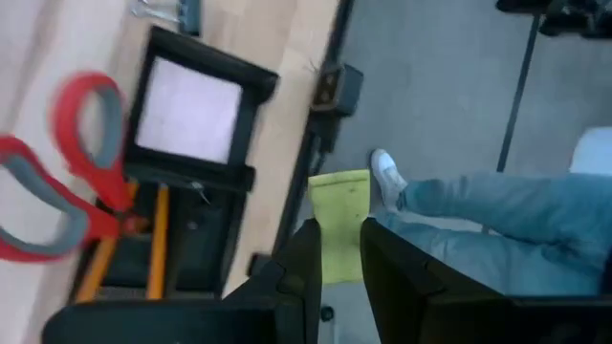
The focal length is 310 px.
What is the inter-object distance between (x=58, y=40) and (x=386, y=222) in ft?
3.60

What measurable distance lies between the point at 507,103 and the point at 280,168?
1883 millimetres

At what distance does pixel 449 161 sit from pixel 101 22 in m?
1.58

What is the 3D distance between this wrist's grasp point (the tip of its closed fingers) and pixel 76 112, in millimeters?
110

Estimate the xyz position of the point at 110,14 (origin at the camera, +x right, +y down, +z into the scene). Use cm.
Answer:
(-15.5, -12.6, 24.0)

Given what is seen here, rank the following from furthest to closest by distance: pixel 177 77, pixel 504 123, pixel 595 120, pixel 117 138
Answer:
pixel 595 120, pixel 504 123, pixel 177 77, pixel 117 138

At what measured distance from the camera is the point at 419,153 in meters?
1.45

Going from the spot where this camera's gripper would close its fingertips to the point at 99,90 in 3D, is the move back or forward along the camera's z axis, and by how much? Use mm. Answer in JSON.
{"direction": "forward", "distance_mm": 20}

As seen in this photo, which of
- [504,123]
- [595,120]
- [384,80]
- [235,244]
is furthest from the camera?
[595,120]

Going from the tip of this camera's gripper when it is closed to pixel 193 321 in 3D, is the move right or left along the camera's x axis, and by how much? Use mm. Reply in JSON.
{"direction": "left", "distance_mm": 23}

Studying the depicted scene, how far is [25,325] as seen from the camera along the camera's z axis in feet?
0.75

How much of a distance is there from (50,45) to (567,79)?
2.67m

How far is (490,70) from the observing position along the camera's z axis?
1.66 meters

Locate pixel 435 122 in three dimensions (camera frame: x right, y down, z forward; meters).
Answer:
(0.613, -0.254, 1.490)

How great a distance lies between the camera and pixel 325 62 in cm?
33.3

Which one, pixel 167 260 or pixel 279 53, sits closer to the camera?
pixel 167 260

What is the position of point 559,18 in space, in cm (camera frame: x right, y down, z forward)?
(34.6, -21.6, 42.2)

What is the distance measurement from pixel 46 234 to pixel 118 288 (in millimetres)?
67

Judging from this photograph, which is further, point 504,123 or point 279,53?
point 504,123

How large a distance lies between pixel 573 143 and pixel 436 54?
4.709 feet

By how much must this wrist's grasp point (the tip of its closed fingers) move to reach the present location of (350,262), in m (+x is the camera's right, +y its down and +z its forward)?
(0.005, 0.012, 0.001)

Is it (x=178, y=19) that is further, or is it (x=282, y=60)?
(x=282, y=60)

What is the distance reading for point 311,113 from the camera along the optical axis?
328 millimetres

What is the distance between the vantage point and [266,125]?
30.6cm

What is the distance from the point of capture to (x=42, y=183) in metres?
0.11

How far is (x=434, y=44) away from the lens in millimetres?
1458

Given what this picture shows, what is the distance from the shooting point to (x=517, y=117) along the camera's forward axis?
1.80 meters
